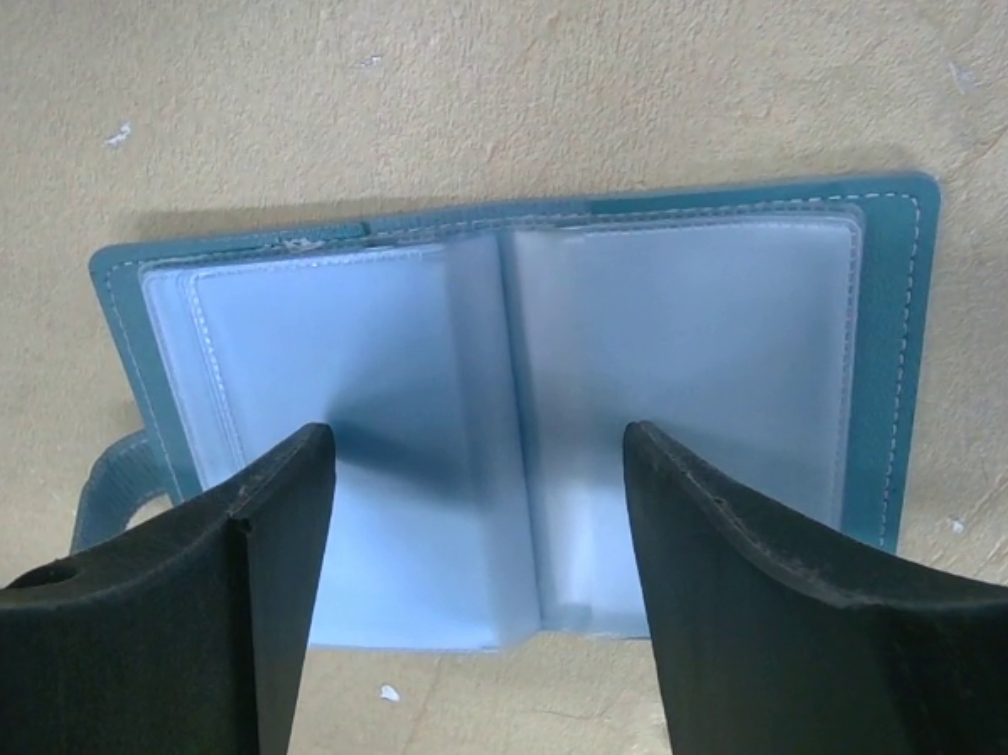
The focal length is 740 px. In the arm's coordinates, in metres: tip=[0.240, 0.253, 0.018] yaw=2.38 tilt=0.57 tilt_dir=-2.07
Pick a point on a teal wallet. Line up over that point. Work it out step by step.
Teal wallet: pixel (479, 332)
Where the gripper would land: (479, 433)
Error right in the picture ≈ 0.000 m
Error up in the picture ≈ 0.022 m
Picture right, in the arm's axes = (cos(yaw), sin(yaw)) = (cos(2.38), sin(2.38)) = (-0.724, 0.690)
Picture up, in the arm's axes = (-sin(yaw), cos(yaw)) = (-0.690, -0.724)
Move = error right × picture right + error up × picture up = 0.000 × (-0.724, 0.690) + 0.022 × (-0.690, -0.724) = (-0.015, -0.016) m
New position = tip + move = (0.240, 0.253) + (-0.015, -0.016) = (0.225, 0.237) m
Length of the move = √((-0.015)² + (-0.016)²) = 0.022 m
Lined up before moving (within 0.02 m)? 0.022 ≥ 0.02, so no
